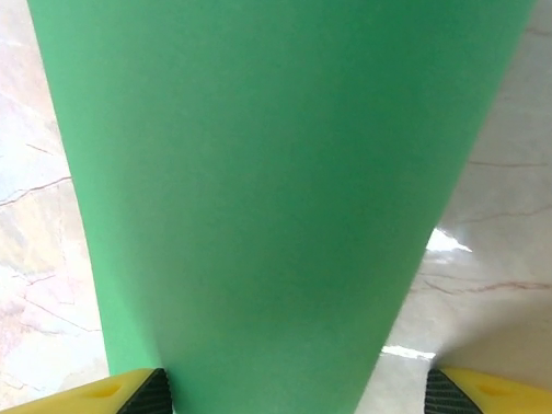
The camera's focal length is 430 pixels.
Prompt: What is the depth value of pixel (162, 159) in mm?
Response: Depth: 85 millimetres.

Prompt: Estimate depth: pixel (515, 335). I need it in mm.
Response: 76 millimetres.

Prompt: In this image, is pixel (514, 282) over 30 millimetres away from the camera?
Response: yes

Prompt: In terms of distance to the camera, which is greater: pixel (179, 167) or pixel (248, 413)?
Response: Pixel (248, 413) is more distant.

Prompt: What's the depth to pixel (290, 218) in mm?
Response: Roughly 78 millimetres from the viewpoint.

